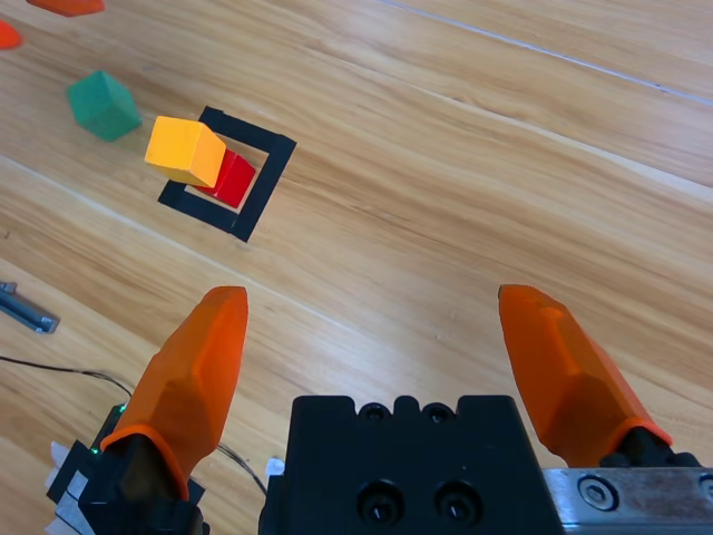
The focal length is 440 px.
the green cube located at [103, 105] width, estimated: 5.6 cm
depth to the rectangular block located at [236, 173]: 37.2 cm
